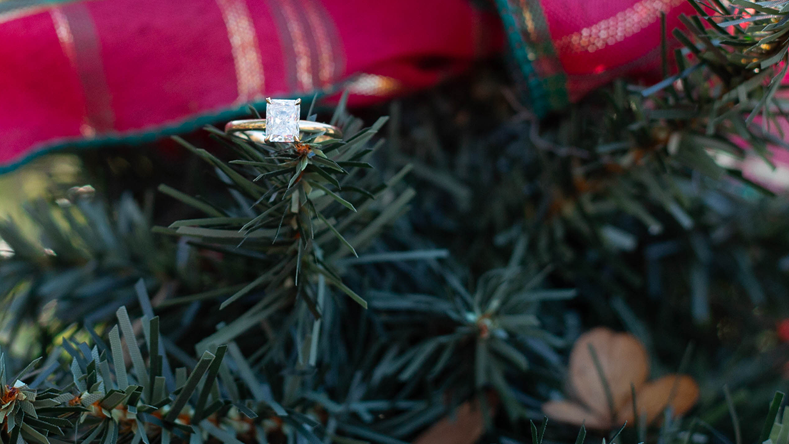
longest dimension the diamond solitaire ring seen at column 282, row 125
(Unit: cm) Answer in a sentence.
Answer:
A ruler laid along the diamond solitaire ring seen at column 282, row 125 would read about 1.9 centimetres.
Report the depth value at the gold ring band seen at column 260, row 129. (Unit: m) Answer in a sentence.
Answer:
In camera coordinates, the gold ring band seen at column 260, row 129 has a depth of 0.179 metres.
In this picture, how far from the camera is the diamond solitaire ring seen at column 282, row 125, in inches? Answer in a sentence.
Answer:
The range from the camera to the diamond solitaire ring seen at column 282, row 125 is 6.7 inches.
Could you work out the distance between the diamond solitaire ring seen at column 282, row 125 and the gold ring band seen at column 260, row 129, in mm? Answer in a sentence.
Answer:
As the crow flies, the diamond solitaire ring seen at column 282, row 125 to the gold ring band seen at column 260, row 129 is 9 millimetres.
